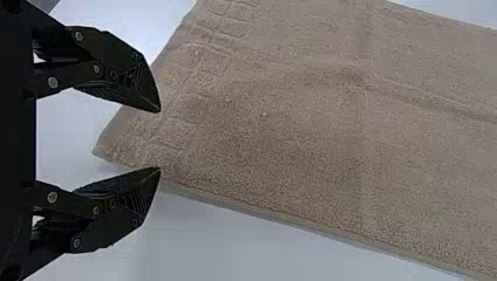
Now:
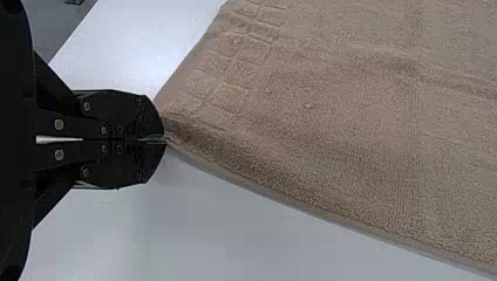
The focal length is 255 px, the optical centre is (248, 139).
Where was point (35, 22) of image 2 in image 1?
out of view
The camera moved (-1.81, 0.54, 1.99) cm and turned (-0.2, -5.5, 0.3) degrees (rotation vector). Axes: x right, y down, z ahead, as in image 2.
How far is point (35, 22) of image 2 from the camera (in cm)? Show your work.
Match in image 1: out of view, so can't triangulate
Estimated depth: about 150.7 cm
